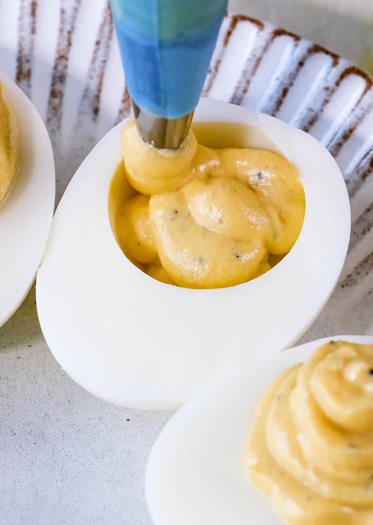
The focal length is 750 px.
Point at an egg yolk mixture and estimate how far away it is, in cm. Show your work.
Position in the image: (206, 211)
Edge pixels: (123, 203), (302, 220)
Apparent size = sqrt((302 - 123)^2 + (220 - 203)^2) = 180 px
True size ≈ 2.9 cm
Distance from the camera = focal length * true size / apparent size = 750 * 2.9 / 180 = 12.1 cm
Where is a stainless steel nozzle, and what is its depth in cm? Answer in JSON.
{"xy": [161, 128], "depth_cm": 10.6}
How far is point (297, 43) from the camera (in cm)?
14.1
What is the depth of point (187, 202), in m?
0.123
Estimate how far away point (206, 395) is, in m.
0.111
